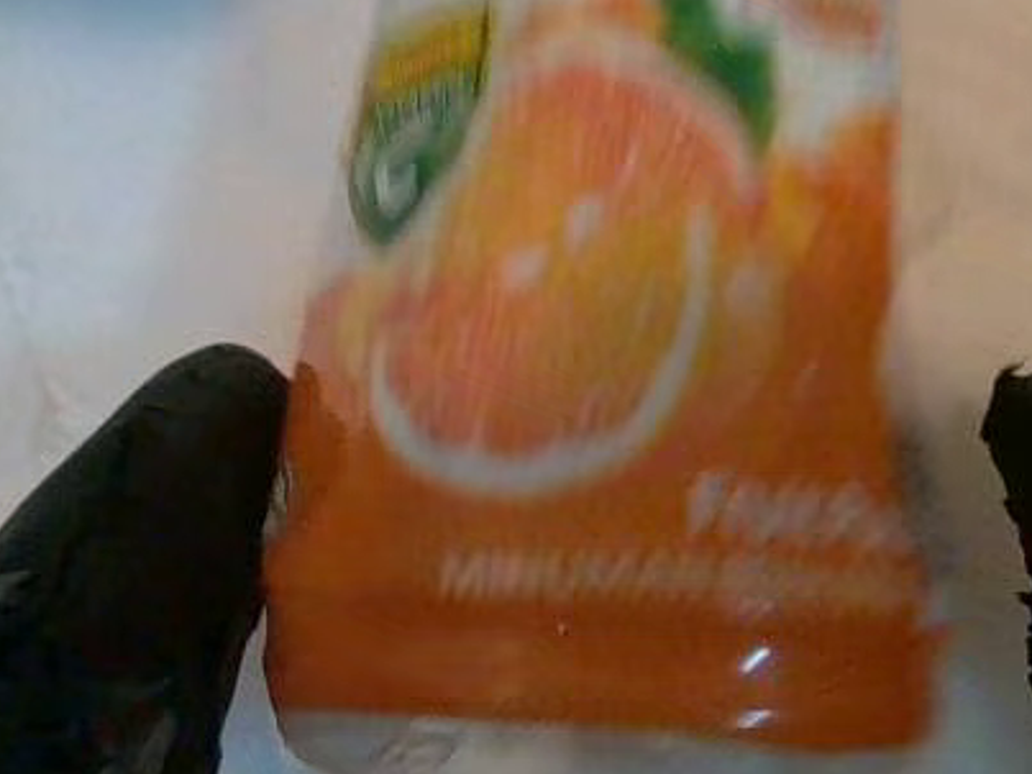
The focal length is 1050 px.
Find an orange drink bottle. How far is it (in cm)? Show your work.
Pixel: (613, 262)
Opposite edges: (326, 267), (892, 267)
Apparent span = 892 − 326 = 566 px
Real span ≈ 4.6 cm
Distance from the camera = focal length × real span / apparent span = 1050 × 4.6 / 566 = 8.5 cm
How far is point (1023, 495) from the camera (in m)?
0.094
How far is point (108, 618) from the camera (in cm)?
6.5
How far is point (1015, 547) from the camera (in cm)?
11.8
